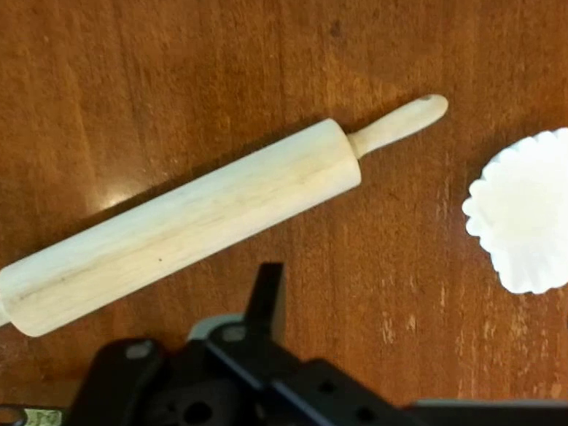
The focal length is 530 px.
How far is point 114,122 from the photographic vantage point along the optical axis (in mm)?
421

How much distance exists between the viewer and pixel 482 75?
1.486 feet

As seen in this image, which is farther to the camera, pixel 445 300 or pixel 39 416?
pixel 445 300

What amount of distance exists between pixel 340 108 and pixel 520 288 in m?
0.23

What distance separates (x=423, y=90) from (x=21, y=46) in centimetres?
30.9

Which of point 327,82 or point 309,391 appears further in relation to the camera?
point 327,82

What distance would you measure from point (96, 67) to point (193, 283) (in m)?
0.18

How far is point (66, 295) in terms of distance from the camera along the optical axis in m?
0.39

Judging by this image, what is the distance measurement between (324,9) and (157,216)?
0.20 meters

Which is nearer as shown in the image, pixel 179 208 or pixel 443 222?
pixel 179 208

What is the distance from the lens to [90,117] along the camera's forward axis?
0.42 meters

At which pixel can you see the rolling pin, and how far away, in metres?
(179, 227), 0.391 metres

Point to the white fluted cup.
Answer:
(548, 209)

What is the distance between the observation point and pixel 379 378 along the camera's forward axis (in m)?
0.51

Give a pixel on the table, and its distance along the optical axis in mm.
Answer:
(364, 27), 429 mm

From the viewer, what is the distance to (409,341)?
1.666ft

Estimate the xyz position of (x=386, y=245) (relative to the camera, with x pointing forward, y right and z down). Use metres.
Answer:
(0.479, 0.093, 0.029)

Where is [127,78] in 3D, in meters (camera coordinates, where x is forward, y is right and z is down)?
(0.414, -0.116, -0.101)

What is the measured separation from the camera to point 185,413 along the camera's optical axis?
11.4 cm

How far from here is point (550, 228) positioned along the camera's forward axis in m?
0.47
